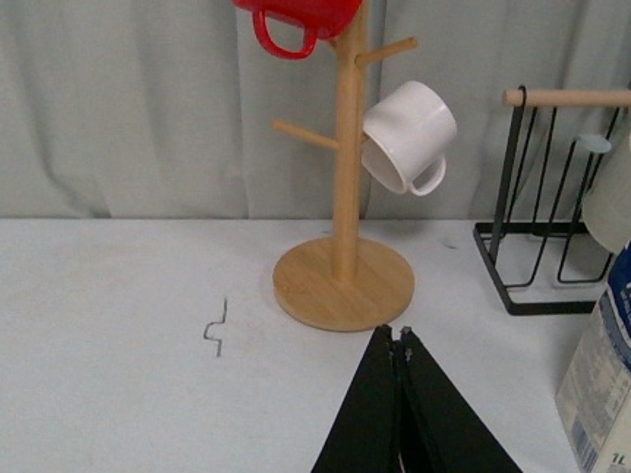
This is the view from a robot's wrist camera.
Could you tell me whether the cup near column 409, row 129 would fit into a gap 16 centimetres wide? Return a boolean.

true

Give the depth of the cup near column 409, row 129 relative to the camera. Answer in centimeters. A rough figure will do.

~46 centimetres

